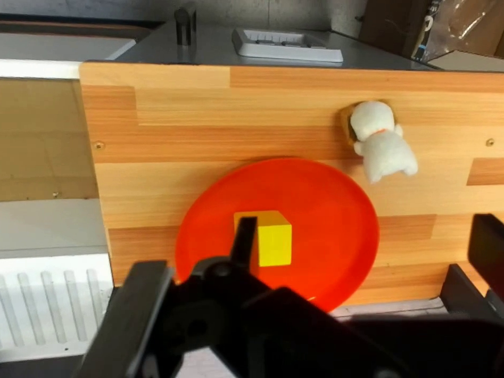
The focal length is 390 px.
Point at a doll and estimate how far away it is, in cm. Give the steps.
Position in the image: (385, 148)
Edges: (361, 102), (393, 173)
Span in the image = √((393 - 361)² + (173 - 102)²) = 78 px
Actual span ≈ 6.6 cm
Distance = focal length × actual span / span in the image = 390 × 6.6 / 78 = 33.0 cm
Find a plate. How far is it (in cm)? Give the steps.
Position in the image: (327, 207)
Edges: (188, 209), (377, 247)
Span in the image = √((377 - 188)² + (247 - 209)²) = 193 px
Actual span ≈ 18.0 cm
Distance = focal length × actual span / span in the image = 390 × 18.0 / 193 = 36.4 cm
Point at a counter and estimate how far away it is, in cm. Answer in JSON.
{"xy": [279, 109], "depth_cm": 32.6}
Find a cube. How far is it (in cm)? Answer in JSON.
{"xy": [275, 245], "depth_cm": 33.9}
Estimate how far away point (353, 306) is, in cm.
44.0
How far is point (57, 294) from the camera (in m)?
0.38
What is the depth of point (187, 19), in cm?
45.2
